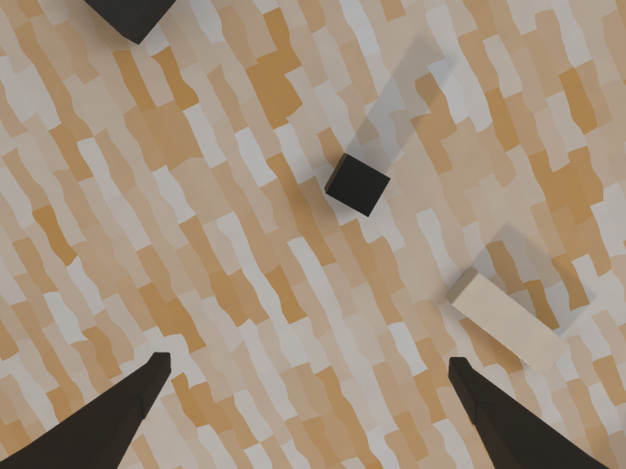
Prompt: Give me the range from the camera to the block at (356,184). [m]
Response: About 0.296 m

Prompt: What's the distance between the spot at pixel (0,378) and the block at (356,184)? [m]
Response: About 0.266 m

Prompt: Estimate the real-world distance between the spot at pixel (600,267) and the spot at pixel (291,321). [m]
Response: About 0.199 m

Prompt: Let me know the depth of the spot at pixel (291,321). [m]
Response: About 0.347 m

